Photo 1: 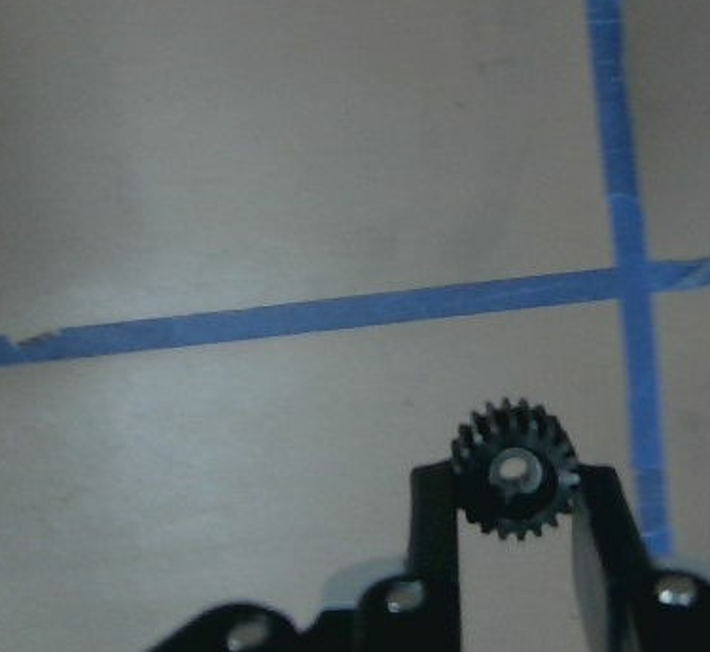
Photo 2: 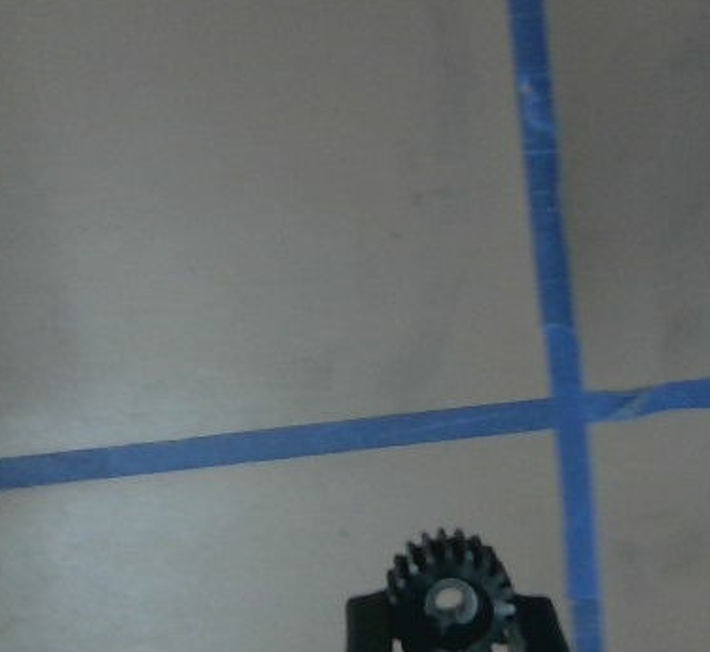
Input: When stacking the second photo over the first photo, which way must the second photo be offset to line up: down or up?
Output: Up.
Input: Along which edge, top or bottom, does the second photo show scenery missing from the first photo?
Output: Top.
